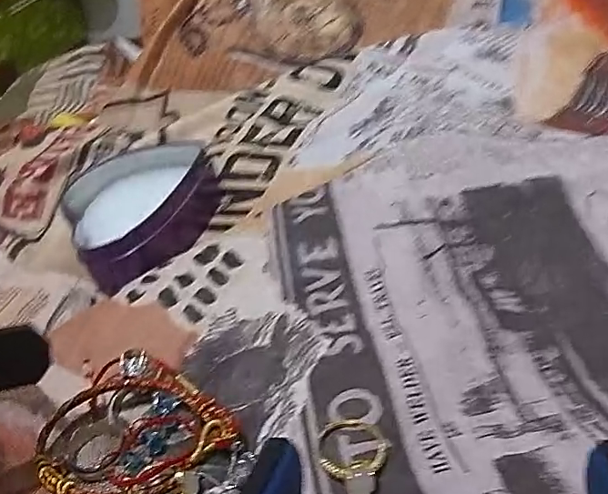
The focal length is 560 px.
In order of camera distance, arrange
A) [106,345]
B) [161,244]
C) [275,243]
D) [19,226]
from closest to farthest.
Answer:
[106,345] → [275,243] → [161,244] → [19,226]

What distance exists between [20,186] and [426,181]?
0.310 metres

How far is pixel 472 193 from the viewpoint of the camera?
0.824 ft

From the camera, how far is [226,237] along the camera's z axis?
248mm

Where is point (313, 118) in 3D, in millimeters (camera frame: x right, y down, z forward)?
(4, -91, 396)

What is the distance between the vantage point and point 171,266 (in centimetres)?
24.2

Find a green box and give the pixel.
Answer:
(2,30)

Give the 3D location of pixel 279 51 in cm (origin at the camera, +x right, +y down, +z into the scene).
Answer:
(-3.4, -21.3, 59.3)

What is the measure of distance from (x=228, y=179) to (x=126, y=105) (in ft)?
1.044

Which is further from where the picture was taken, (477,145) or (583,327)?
(477,145)

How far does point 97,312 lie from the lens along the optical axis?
9.11 inches

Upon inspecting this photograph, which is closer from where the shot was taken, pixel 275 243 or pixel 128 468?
pixel 128 468

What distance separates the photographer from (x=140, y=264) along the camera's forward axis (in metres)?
0.297

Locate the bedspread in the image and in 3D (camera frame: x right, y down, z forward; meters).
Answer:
(593, 276), at (0.119, 0.010, 0.210)

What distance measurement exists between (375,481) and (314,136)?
0.876 feet

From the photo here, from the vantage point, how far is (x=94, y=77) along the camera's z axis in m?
1.034

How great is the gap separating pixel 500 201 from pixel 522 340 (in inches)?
3.23

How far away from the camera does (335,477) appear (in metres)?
0.144

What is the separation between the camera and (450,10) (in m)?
0.648
